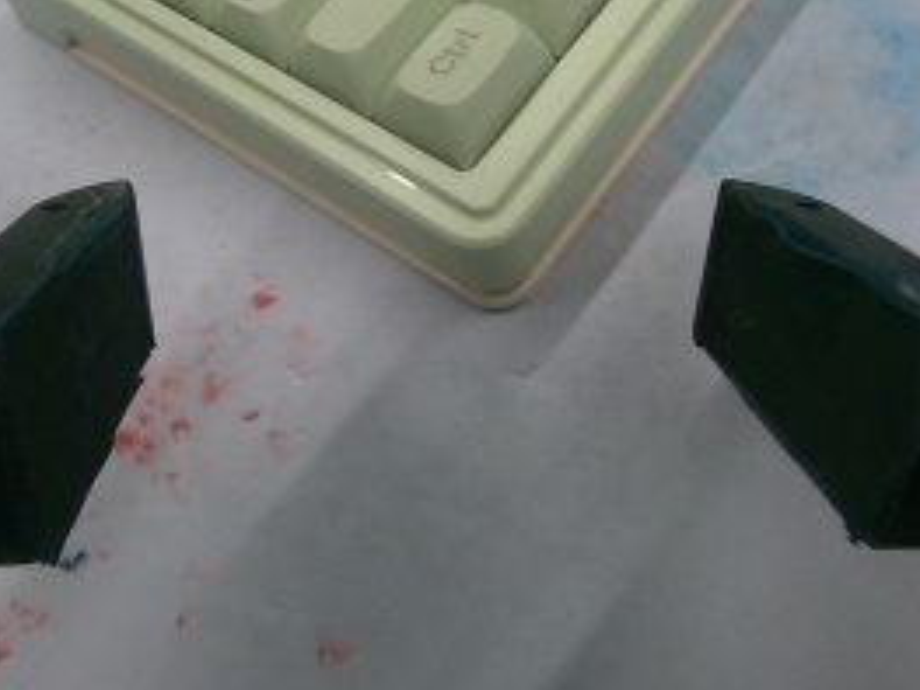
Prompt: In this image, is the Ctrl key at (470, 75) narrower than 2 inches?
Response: yep

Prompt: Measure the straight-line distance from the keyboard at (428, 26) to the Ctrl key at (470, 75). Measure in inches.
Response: roughly 0.6 inches

